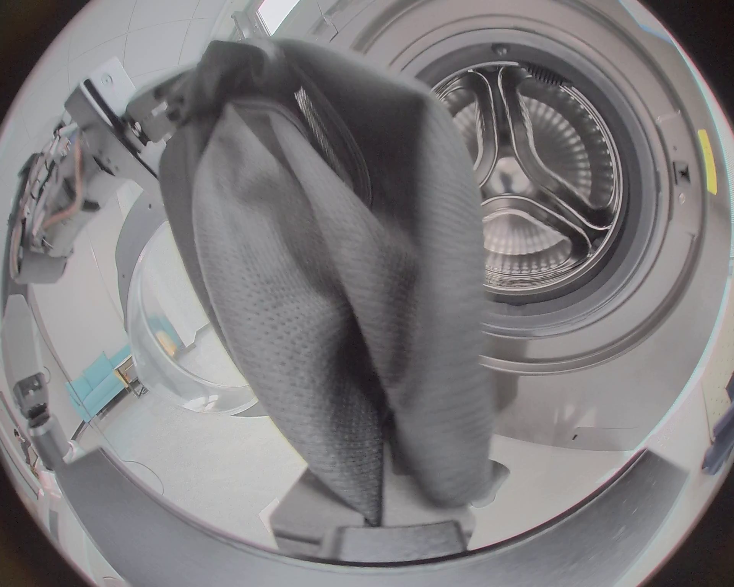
3D distance between point 484,133 and point 514,192: 14 cm
deeper of point 514,192 and point 533,340: Point 514,192
point 484,133 depth from viewpoint: 31 cm
estimated depth of point 499,168: 33 cm
point 477,137 distance to camera: 32 cm
lens-to-point 489,175 distance: 35 cm
